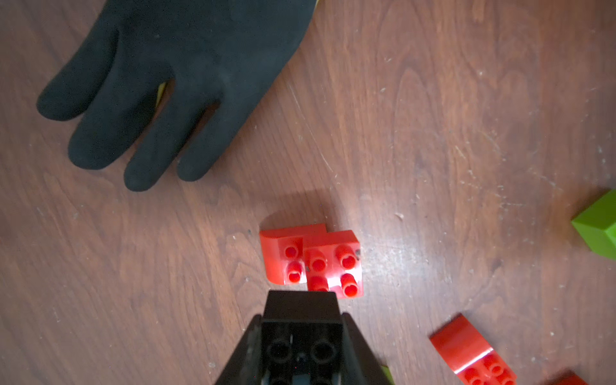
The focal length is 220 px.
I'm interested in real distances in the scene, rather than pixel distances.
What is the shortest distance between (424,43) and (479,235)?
12.9 centimetres

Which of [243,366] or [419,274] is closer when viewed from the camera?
[243,366]

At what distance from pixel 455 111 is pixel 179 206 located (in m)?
0.199

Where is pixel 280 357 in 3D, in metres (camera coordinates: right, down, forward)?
(-0.008, 0.054, 0.077)

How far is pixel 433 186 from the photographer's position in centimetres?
15.1

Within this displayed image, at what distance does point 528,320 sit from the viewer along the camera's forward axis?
170 mm

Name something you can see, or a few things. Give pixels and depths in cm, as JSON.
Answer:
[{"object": "black glove", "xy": [175, 73], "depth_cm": 11.7}, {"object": "black lego brick", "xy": [302, 336], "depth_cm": 8.0}]

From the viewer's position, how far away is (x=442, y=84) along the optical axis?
0.454ft

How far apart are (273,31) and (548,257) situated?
23.8 centimetres

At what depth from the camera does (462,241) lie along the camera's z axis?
159 mm

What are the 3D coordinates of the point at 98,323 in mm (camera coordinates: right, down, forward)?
(-169, 97, 178)

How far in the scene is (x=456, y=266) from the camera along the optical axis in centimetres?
16.3

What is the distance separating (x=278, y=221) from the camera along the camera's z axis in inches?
6.22

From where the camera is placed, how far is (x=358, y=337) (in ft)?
0.253

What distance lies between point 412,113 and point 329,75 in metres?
0.059

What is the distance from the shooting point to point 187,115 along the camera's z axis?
12.3 centimetres

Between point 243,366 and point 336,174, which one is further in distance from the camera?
point 336,174

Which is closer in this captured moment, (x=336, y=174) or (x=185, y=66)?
(x=185, y=66)
